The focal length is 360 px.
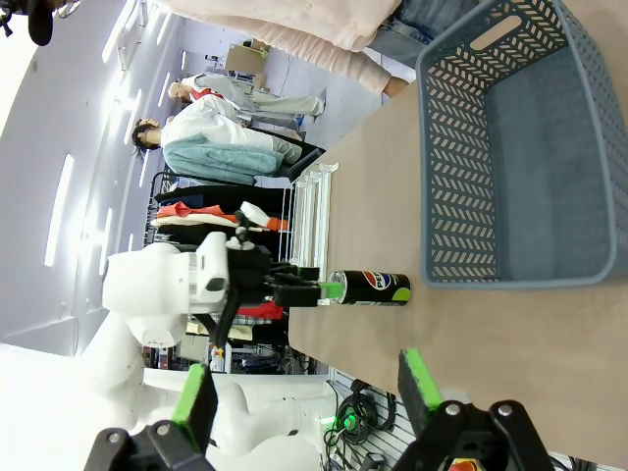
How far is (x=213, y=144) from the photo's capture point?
2062 mm

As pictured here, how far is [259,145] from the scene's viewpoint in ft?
7.049

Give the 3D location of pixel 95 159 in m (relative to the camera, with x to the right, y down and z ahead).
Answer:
(-2.552, -0.968, 3.520)

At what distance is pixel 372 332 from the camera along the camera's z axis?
0.686m

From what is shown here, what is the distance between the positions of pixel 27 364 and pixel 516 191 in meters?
2.126

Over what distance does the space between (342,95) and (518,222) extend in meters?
2.914

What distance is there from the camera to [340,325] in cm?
81.7

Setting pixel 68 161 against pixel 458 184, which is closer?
pixel 458 184

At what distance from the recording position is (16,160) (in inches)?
84.07

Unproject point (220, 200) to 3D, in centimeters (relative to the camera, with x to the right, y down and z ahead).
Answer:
(-54.2, -24.0, 198.2)

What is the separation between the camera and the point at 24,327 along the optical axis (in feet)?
7.824

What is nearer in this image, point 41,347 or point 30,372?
point 30,372

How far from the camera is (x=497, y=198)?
1.418 ft

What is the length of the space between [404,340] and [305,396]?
5.642 ft

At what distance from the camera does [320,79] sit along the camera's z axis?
357.5cm

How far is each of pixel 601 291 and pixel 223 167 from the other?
2136 millimetres

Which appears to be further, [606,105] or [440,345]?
[440,345]
